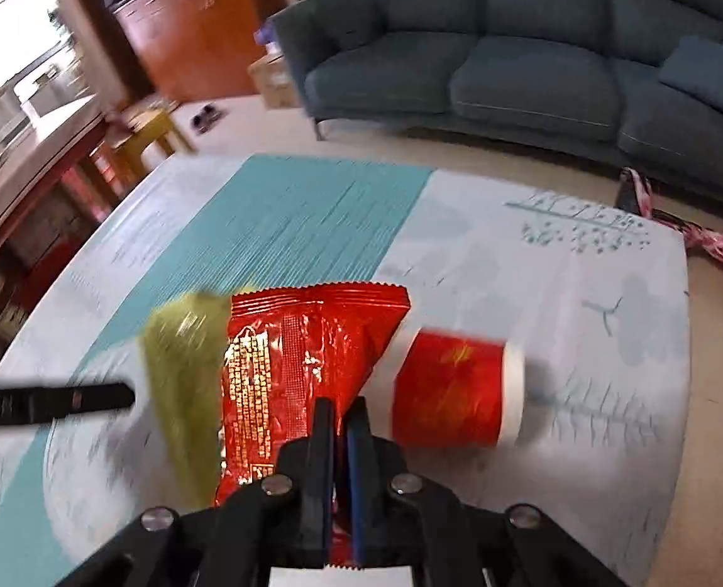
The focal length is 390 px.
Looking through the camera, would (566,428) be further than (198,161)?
No

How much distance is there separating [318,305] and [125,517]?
222mm

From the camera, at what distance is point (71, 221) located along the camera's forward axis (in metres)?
1.463

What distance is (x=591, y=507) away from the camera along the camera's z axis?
0.158 m

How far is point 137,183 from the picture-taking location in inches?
55.18

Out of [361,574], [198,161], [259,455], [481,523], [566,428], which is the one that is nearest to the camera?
[481,523]

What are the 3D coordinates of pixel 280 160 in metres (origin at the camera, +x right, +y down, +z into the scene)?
(-0.091, -0.153, 0.417)

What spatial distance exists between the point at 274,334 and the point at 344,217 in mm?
213

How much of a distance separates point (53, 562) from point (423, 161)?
1.516 m

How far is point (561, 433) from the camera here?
0.616ft

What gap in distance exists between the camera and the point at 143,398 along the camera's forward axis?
0.842ft

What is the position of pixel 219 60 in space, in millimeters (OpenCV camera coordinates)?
(-949, -1632, 2177)

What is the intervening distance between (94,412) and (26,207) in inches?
44.56

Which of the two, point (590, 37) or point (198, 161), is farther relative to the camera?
point (590, 37)

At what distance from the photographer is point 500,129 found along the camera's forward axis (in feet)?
3.833

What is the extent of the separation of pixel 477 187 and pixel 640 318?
0.582 ft

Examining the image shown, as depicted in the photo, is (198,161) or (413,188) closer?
(413,188)

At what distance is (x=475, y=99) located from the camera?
1.116 metres

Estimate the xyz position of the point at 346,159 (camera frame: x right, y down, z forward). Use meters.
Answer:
(-0.014, -0.140, 0.387)

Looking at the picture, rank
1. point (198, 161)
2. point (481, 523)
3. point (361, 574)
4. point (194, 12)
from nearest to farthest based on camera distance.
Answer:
point (481, 523) < point (361, 574) < point (198, 161) < point (194, 12)

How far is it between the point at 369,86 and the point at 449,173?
3.721ft

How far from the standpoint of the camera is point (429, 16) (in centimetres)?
139.3

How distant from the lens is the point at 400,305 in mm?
136
